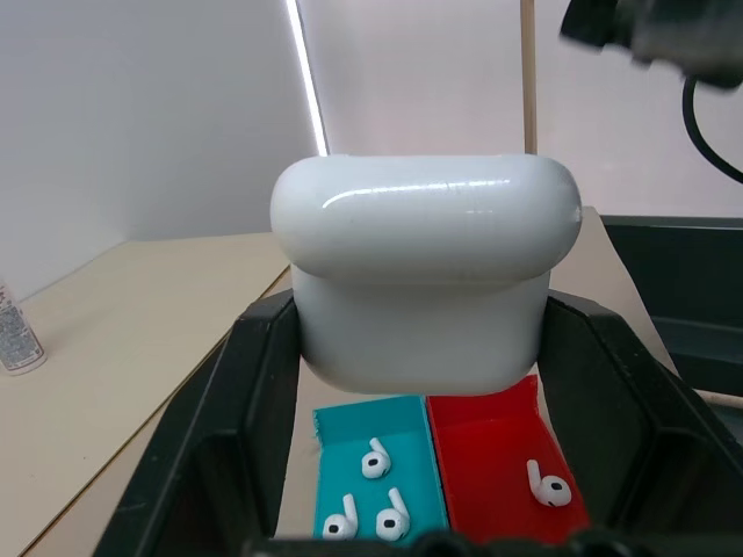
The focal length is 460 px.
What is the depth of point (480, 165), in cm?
7.4
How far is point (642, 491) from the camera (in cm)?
6.4
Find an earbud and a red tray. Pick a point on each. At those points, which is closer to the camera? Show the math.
Earbud: at (550, 490), depth ≈ 22.7 cm
Red tray: at (485, 435), depth ≈ 28.1 cm
Depths: 22.7 < 28.1
Closer: earbud
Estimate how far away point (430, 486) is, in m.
0.253
